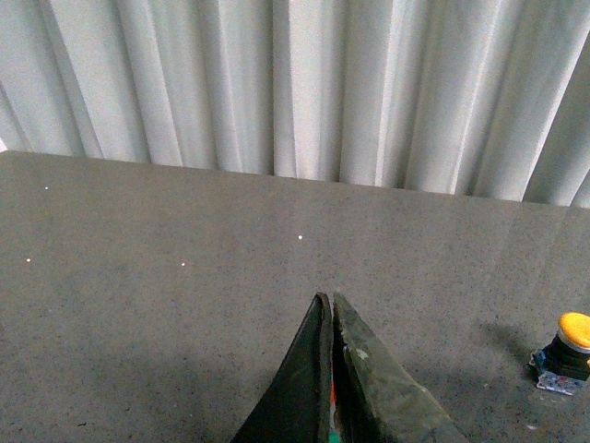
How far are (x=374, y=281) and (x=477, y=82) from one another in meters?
0.349

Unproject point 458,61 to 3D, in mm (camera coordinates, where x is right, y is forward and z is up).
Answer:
(244, 543, 246)

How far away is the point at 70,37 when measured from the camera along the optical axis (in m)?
0.619

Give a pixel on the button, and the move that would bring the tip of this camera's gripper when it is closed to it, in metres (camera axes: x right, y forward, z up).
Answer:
(567, 353), offset (0.227, 0.213, -0.087)

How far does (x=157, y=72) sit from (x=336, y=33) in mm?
313

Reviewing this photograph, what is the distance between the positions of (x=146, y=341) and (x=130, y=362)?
2.8 centimetres

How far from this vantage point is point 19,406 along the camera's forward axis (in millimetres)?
326

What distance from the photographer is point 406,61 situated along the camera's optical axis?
0.586 meters

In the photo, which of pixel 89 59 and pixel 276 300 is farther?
pixel 89 59

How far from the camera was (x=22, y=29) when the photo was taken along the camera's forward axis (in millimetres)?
651

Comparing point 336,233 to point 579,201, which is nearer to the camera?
point 336,233

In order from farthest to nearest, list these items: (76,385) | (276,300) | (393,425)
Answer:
(276,300), (76,385), (393,425)

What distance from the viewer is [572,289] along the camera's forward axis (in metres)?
0.459

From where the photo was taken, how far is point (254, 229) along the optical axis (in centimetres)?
57.8

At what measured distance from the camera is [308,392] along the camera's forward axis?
0.208ft

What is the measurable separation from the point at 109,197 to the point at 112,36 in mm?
279

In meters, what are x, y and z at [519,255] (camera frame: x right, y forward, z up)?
(0.322, 0.524, -0.040)

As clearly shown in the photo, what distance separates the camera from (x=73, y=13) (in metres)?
0.599
